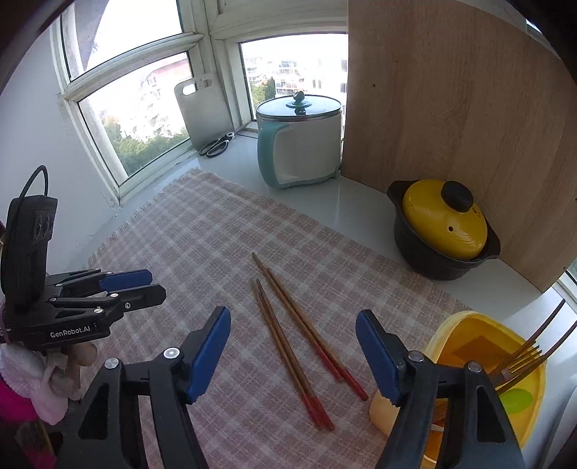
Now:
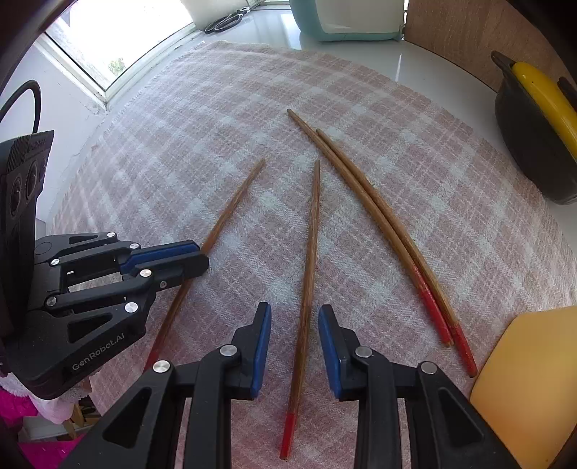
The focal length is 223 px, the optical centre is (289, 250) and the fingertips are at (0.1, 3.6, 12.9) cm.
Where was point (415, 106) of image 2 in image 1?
[330, 243]
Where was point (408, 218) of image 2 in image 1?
[314, 316]
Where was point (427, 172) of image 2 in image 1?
[328, 288]
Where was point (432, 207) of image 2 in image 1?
[329, 309]
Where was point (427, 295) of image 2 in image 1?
[322, 354]
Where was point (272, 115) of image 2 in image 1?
[243, 255]
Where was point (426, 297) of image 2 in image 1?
[322, 356]
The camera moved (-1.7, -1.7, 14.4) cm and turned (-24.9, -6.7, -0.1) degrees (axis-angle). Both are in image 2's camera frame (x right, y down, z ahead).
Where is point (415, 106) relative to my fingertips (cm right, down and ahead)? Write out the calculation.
Same point in image 1: (330, 243)
Lens distortion: too large to triangulate
Estimated depth ≈ 15.0 cm
Right of the camera ≈ 11.6 cm
Down from the camera ≈ -13.4 cm
From the fingertips = (right, down, depth) - fingertips = (11.6, -13.4, 15.0) - (0.1, 3.6, 12.9) = (11.5, -17.0, 2.1) cm
Is that point where the fingertips would close? no
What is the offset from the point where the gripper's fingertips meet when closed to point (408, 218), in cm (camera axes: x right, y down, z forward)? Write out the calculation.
Same point in image 1: (314, 316)
Lens distortion: too large to triangulate
Estimated depth ≈ 13.4 cm
Right of the camera ≈ 8.0 cm
Down from the camera ≈ -2.2 cm
From the fingertips = (right, down, depth) - fingertips = (8.0, -2.2, 13.4) - (0.1, 3.6, 12.9) = (7.9, -5.8, 0.5) cm
Is that point where the fingertips would close? no
